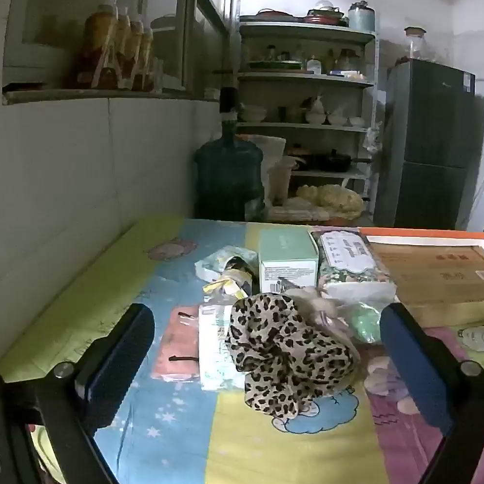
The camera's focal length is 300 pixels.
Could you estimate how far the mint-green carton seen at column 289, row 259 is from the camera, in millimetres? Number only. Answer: 323
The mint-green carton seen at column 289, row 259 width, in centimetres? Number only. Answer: 6.5
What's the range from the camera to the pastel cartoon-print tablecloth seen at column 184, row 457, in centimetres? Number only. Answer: 16.3
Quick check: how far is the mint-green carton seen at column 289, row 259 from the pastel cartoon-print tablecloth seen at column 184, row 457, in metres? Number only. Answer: 0.224
